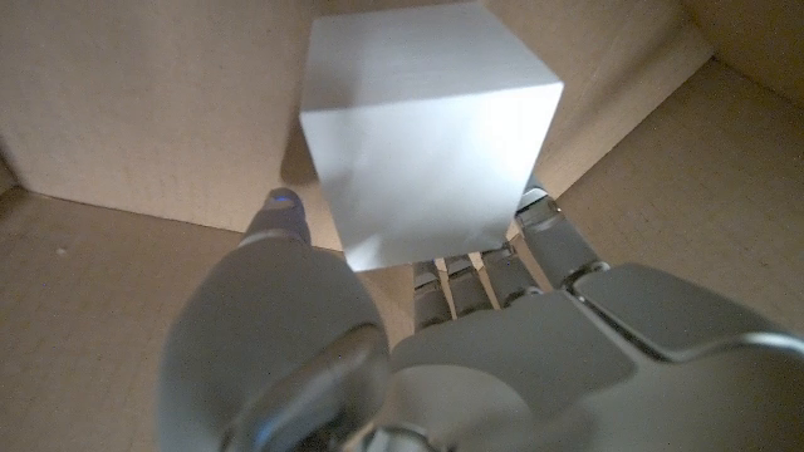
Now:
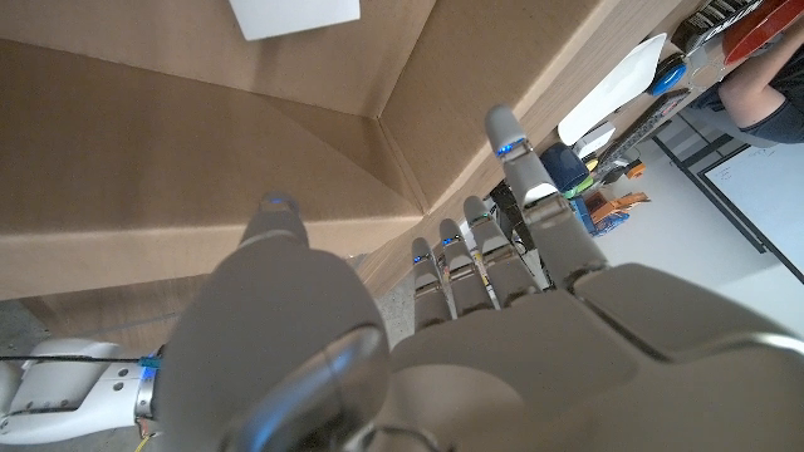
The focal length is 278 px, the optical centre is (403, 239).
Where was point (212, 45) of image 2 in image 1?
[315, 216]
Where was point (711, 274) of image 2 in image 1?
out of view
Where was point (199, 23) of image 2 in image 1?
[307, 200]
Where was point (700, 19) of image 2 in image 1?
out of view
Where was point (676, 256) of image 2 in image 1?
out of view
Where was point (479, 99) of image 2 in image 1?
hidden
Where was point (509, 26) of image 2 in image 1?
[708, 258]
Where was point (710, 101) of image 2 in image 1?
out of view
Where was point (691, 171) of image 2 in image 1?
out of view
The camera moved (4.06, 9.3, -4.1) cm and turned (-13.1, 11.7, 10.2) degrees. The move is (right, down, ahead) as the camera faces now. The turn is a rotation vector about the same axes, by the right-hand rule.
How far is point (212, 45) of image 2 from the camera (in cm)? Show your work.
In image 1: (315, 216)
Lens distortion: small, but non-square pixels can throw off triangulation
Estimated depth ≈ 21.1 cm
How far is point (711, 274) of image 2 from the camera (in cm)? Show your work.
In image 1: out of view, so can't triangulate
Estimated depth ≈ 158.7 cm
